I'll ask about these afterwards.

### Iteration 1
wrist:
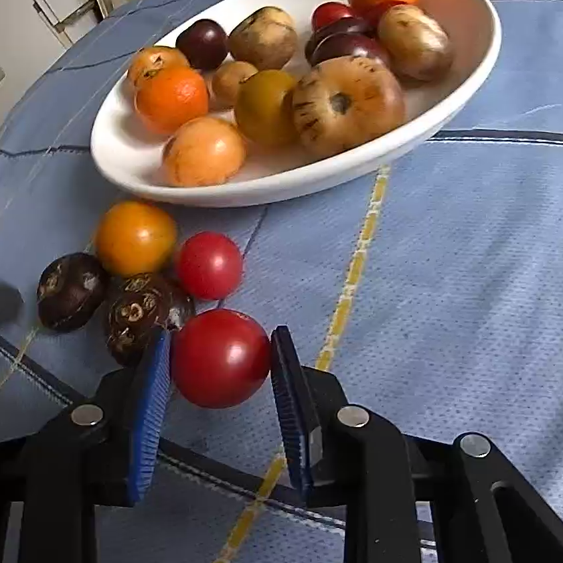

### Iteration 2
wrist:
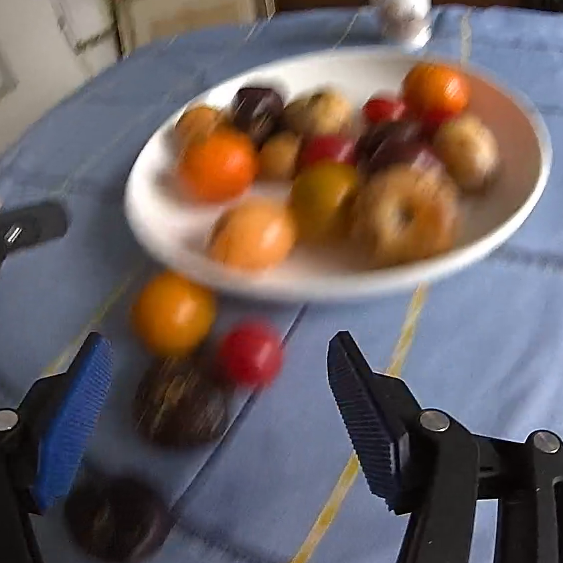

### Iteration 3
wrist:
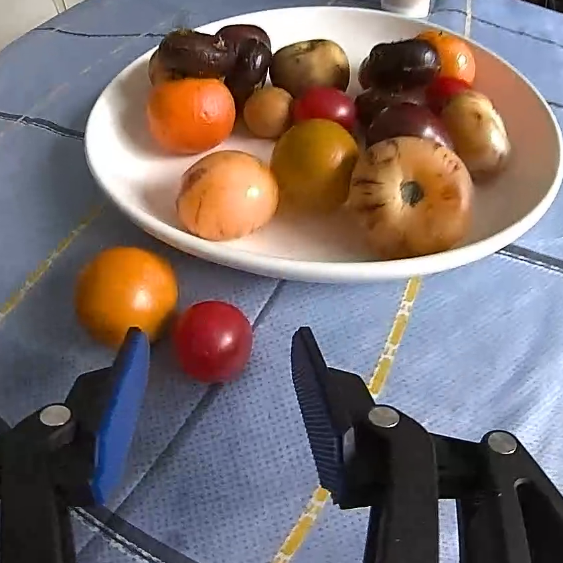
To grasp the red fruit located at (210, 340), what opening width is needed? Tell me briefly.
Roughly 0.027 m.
